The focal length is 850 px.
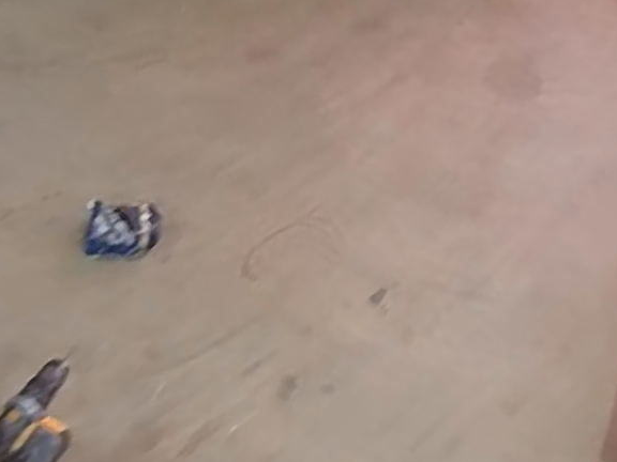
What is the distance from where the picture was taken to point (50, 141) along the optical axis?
1.80 m

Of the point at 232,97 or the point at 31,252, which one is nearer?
the point at 31,252

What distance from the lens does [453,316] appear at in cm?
168.8

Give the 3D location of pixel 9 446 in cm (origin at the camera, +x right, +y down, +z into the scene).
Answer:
(-45.2, 32.6, 127.8)

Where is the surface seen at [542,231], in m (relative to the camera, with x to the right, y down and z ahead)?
(0.486, 0.000, 1.799)

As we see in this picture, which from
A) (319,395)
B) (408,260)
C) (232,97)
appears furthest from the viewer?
(232,97)

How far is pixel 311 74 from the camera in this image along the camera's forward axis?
1983 millimetres

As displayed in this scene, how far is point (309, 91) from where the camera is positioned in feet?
6.43

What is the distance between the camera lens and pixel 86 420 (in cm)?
155.4

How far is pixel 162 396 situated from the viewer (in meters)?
1.54

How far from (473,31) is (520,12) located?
139mm

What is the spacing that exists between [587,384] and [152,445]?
0.82 m

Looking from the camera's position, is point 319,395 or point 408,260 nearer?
point 319,395

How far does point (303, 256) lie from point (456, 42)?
27.44 inches

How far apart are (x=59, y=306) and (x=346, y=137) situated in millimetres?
714

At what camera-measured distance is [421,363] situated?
5.366 ft

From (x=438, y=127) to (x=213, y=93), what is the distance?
1.684 ft

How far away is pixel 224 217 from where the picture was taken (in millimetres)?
1728

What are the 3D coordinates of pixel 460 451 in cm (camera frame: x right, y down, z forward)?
(27.1, 39.7, 156.3)

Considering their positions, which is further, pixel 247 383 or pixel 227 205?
pixel 227 205

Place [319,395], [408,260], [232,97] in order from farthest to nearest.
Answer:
[232,97], [408,260], [319,395]

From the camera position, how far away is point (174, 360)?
5.314ft

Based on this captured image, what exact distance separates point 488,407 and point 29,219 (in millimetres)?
970
